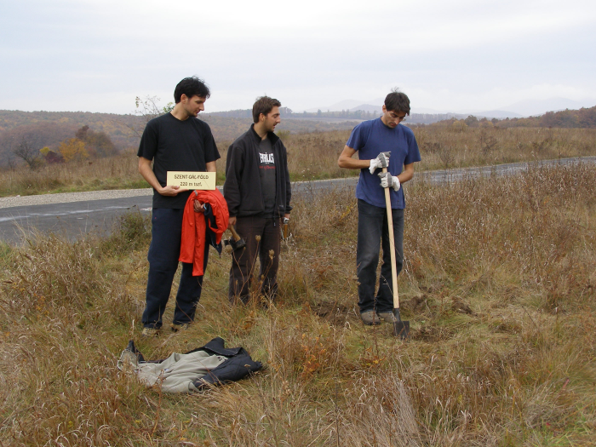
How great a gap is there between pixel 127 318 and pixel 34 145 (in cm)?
6507

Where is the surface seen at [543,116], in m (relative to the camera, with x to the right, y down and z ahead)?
(28.25, -12.34, 51.76)

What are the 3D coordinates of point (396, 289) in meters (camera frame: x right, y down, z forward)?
(0.81, 0.54, 3.72)

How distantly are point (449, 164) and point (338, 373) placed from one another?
12271 millimetres

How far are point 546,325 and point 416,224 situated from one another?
3014mm

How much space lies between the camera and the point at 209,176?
3656 millimetres

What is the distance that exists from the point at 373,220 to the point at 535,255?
2.20 metres

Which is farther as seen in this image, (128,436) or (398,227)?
(398,227)

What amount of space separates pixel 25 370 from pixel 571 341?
357cm

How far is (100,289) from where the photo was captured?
14.5 feet

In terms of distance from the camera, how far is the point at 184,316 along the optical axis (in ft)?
12.8

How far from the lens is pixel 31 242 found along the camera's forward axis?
524cm

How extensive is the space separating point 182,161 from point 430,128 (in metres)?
28.8

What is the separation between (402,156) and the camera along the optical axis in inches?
153

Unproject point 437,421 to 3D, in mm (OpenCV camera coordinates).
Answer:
(754, 1075, 2440)

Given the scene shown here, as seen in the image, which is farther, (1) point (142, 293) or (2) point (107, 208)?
(2) point (107, 208)

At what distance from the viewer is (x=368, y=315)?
392cm

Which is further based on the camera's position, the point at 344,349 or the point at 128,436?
the point at 344,349

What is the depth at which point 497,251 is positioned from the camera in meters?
5.04

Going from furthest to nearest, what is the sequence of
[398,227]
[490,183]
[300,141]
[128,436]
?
[300,141] > [490,183] > [398,227] > [128,436]

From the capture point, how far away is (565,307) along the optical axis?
155 inches

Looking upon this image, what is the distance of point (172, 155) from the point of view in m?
3.60

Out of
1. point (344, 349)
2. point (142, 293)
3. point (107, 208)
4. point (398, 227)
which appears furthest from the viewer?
point (107, 208)
